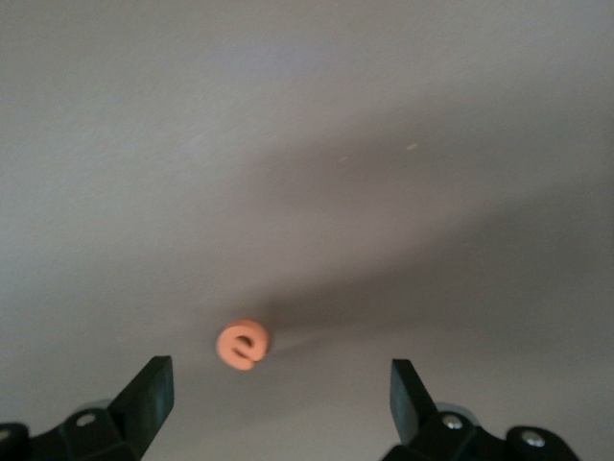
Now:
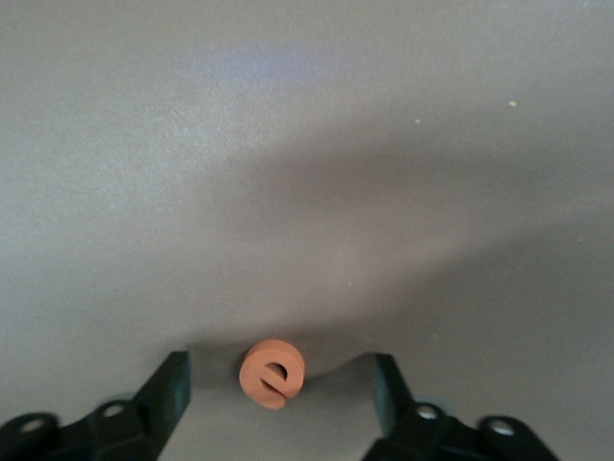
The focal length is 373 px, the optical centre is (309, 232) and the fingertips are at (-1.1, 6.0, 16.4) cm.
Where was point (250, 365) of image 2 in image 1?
[223, 338]
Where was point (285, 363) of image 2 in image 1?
[251, 336]
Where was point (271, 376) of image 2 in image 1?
[239, 346]
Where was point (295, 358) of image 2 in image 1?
[260, 332]
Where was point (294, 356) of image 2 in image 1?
[259, 331]
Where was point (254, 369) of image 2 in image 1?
[226, 341]
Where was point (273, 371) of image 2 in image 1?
[241, 343]
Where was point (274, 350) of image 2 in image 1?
[242, 326]
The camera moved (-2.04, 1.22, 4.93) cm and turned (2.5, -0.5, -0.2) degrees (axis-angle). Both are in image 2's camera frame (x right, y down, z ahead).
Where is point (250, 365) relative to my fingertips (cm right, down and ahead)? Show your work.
Match in image 1: (223, 338)
Lens distortion: small
Without the rotation = (223, 338) rotated by (-2.5, 0.5, 0.2) degrees = (225, 355)
Parallax in x = 225 - 250 = -25 px
Pixels from centre = 225 - 309 = -84 px
Depth = (focal length · move right - pixels from centre · move ahead) / parallax = (373 · (-2.04) - (-84) · 4.93) / (-25) = (-760.92 - (-414.12)) / (-25) = -346.8 / (-25) = 13.9 cm
Right of the camera = (x - centre x) · depth / focal length = (250 - 309) · 13.9 / 373 = -2.2 cm
Down from the camera = (y - centre y) · depth / focal length = (365 - 232) · 13.9 / 373 = 5.0 cm
Offset = (right, down, depth) - fingertips = (-2.2, 5.0, 13.9) - (-1.1, 6.0, 16.4) = (-1.1, -1.0, -2.5) cm
If I closed now, would that point be between the fingertips? maybe
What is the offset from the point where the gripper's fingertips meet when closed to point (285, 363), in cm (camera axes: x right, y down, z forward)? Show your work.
Match in image 1: (251, 336)
Lens distortion: small
Without the rotation = (251, 336) rotated by (-2.5, 0.5, 0.2) degrees = (253, 353)
Parallax in x = 253 - 285 = -32 px
Pixels from centre = 253 - 309 = -56 px
Depth = (focal length · move right - pixels from centre · move ahead) / parallax = (373 · (-2.04) - (-56) · 4.93) / (-32) = (-760.92 - (-276.08)) / (-32) = -484.84 / (-32) = 15.2 cm
Right of the camera = (x - centre x) · depth / focal length = (285 - 309) · 15.2 / 373 = -1.0 cm
Down from the camera = (y - centre y) · depth / focal length = (363 - 232) · 15.2 / 373 = 5.3 cm
Offset = (right, down, depth) - fingertips = (-1.0, 5.3, 15.2) - (-1.1, 6.0, 16.4) = (0.1, -0.7, -1.2) cm
If I closed now, would that point be between the fingertips? yes
